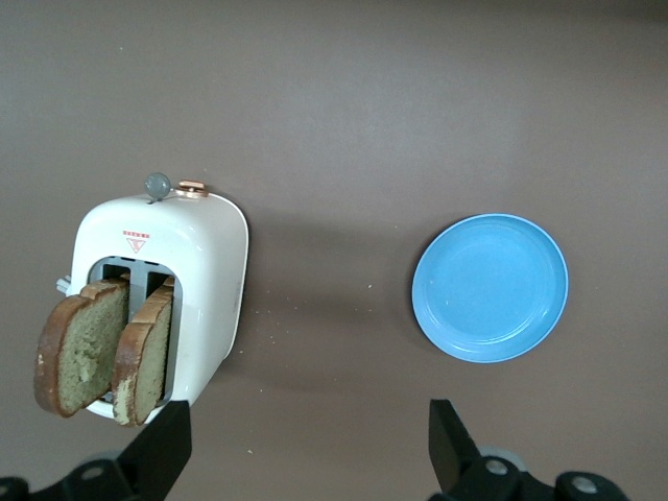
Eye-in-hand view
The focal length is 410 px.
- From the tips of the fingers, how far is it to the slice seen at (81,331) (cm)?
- 25.7 cm
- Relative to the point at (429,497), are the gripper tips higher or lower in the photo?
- Higher
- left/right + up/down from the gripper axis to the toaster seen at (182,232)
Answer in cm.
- Left: 12.9 cm; up: 6.5 cm
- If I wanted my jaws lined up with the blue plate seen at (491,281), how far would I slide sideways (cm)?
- Right: 21.1 cm
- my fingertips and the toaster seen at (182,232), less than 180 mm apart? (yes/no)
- No
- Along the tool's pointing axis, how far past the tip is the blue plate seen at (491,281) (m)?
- 0.366 m
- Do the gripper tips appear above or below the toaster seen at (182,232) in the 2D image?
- Below
